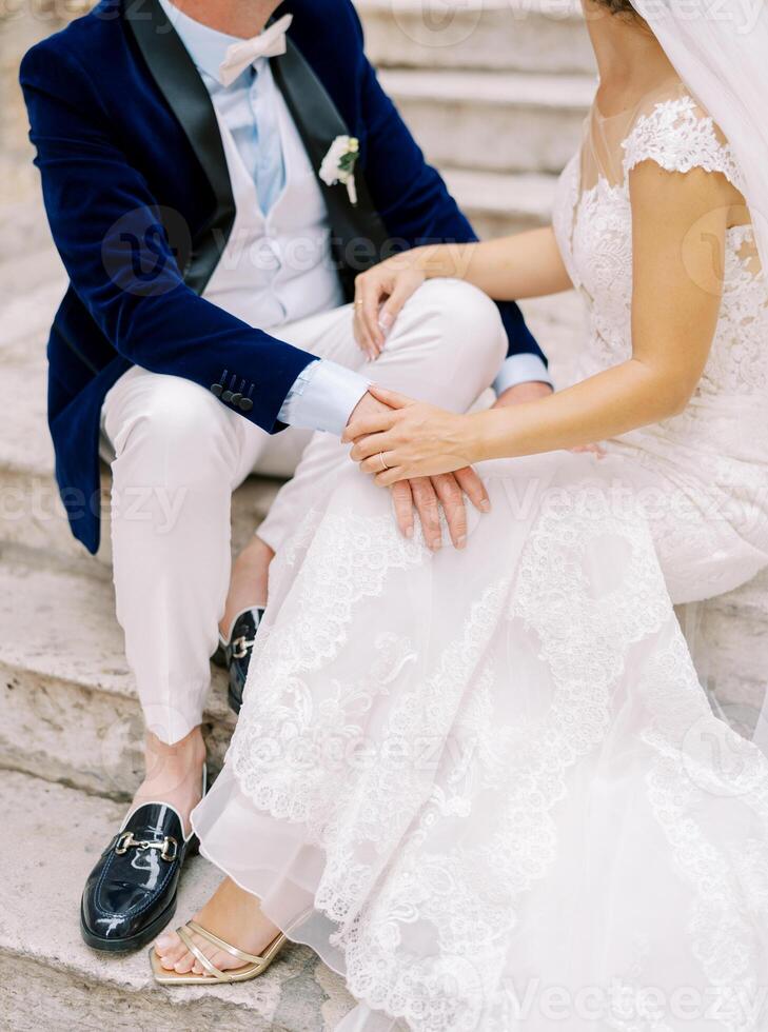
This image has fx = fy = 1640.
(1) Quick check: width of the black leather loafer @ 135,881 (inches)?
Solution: about 3 in
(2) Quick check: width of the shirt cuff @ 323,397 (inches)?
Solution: about 3 in
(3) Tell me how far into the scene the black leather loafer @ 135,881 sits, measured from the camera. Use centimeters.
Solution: about 168 cm
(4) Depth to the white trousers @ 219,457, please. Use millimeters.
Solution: about 1707 mm
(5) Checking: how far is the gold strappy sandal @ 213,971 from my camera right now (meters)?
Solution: about 1.61 m
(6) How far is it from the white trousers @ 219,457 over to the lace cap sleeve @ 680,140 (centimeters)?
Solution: about 56 cm
